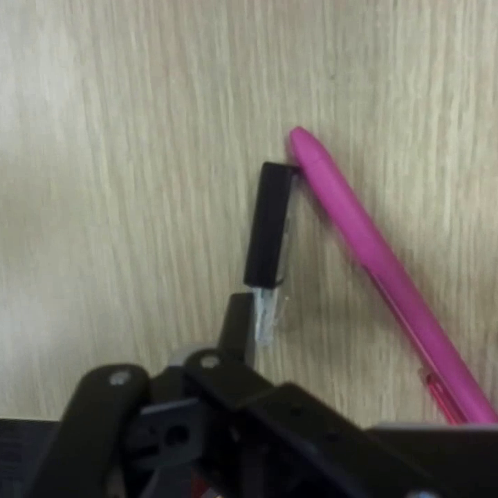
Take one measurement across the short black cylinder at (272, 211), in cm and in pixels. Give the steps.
Actual size ≈ 3.8 cm
Edges: (260, 287), (280, 162)
Size in pixels = √((280 - 260)² + (287 - 162)²) = 127 px
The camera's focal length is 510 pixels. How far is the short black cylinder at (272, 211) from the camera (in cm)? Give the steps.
Depth = focal length · actual size / size in pixels = 510 · 3.8 / 127 = 15.3 cm
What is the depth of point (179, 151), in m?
0.168
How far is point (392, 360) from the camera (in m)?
0.166
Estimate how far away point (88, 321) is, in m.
0.185
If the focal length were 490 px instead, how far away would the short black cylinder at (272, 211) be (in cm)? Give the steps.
Depth = focal length · actual size / size in pixels = 490 · 3.8 / 127 = 14.7 cm
